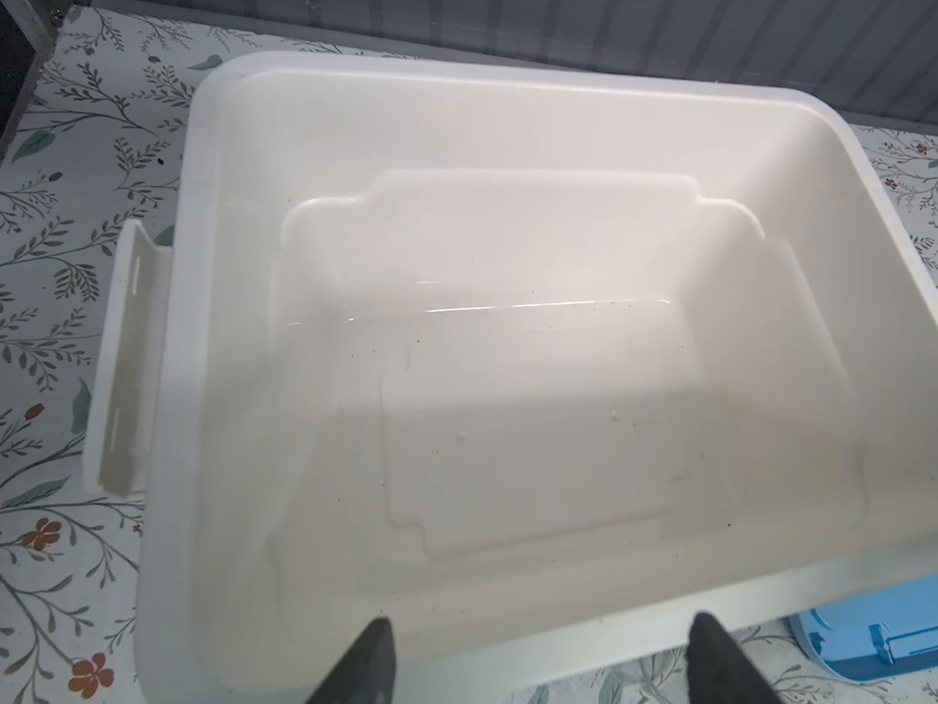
What's the white rectangular plastic tub at (196, 376)'s width? Tell me briefly.
Answer: About 23.8 cm across.
Determine the length of the white rectangular plastic tub at (196, 376). Tell me briefly.
Answer: Somewhere around 35.3 cm.
What's the distance to the white rectangular plastic tub at (196, 376) from the camera position? Tell me briefly.
Answer: Estimated at 15.8 cm.
